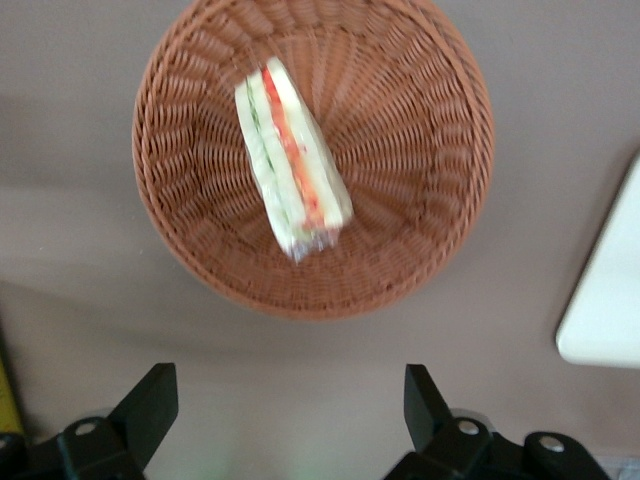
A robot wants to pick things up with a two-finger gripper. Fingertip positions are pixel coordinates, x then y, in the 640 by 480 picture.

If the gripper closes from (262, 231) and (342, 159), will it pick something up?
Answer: Yes

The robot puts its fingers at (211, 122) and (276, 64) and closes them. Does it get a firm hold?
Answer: No

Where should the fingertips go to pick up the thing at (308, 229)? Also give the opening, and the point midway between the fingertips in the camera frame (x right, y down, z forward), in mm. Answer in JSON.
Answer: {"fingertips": [[253, 205], [342, 166]], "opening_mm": 70, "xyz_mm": [-18, -42, 276]}

